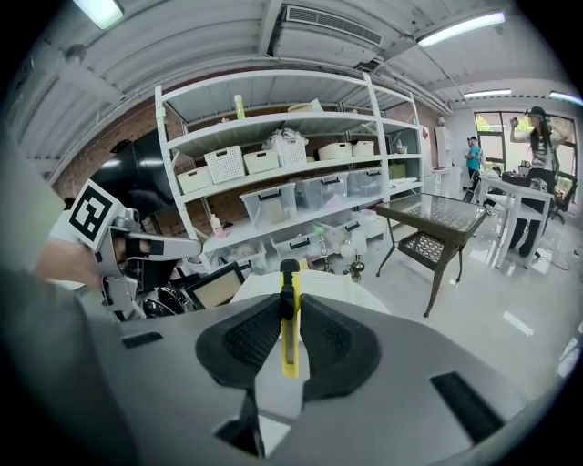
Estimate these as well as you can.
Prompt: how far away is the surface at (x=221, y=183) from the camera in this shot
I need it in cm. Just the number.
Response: 88.2

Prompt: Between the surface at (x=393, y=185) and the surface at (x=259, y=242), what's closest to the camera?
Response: surface at (x=259, y=242)

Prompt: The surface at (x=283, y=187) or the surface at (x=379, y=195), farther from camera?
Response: surface at (x=379, y=195)

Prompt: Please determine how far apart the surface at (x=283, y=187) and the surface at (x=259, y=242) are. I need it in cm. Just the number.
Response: 53.8

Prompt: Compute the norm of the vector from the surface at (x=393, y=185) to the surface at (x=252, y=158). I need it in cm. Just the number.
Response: 168.9

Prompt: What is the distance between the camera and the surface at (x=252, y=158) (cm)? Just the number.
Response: 88.6

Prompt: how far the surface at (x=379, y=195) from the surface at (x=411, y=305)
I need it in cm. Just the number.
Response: 110.5

